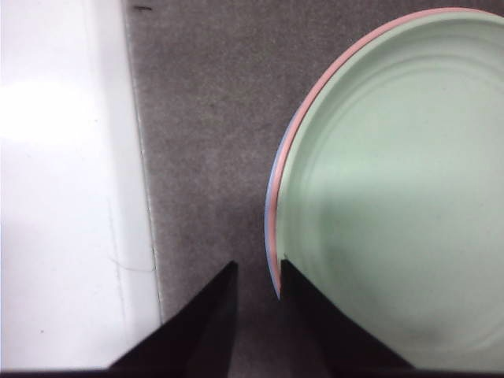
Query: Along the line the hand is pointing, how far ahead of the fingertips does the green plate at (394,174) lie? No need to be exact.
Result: 3 inches
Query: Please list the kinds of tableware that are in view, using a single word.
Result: Plates
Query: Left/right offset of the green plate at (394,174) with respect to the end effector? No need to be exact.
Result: 3 inches to the right
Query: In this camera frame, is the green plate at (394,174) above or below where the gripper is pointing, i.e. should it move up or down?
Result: up
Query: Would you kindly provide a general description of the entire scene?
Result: A round, pale green dish lies on a dark grey surface at the right, with pink and blue rims visible along its edge. A plain white object or surface occupies the left side. The dark fingers of the gripper appear at the bottom, out of focus.
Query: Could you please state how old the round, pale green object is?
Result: The age of the pale green object cannot be determined from the photo.
